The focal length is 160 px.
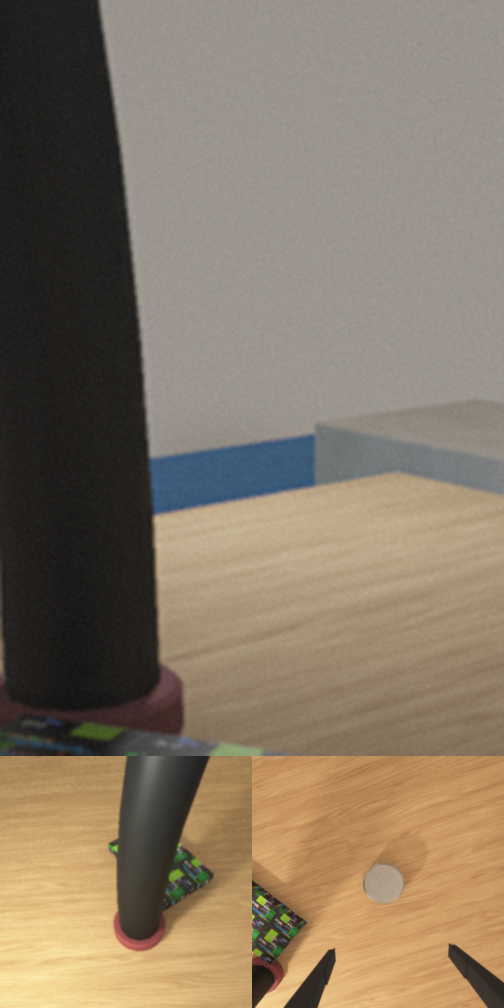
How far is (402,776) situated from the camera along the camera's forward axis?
31.2 centimetres

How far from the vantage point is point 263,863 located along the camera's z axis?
0.341m

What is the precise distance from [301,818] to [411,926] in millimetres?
338

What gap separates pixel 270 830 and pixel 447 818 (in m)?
0.373

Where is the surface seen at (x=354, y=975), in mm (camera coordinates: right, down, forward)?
(-57, 231, 386)

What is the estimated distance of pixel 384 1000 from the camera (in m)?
0.398

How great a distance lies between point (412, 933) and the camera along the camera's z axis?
36.7 cm

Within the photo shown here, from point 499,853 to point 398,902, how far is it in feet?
0.794

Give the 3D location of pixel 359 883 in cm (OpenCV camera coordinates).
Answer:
(-4.1, 0.3, 34.8)

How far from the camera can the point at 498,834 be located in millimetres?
330

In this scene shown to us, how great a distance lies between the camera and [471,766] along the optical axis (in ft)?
1.011

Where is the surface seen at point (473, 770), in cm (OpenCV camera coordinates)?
(19.1, -22.2, 30.9)

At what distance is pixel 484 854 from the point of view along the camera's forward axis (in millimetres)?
337

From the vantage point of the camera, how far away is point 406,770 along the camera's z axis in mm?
310

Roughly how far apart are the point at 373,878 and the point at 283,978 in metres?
0.342

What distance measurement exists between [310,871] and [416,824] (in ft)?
0.824

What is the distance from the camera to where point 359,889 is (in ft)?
1.149
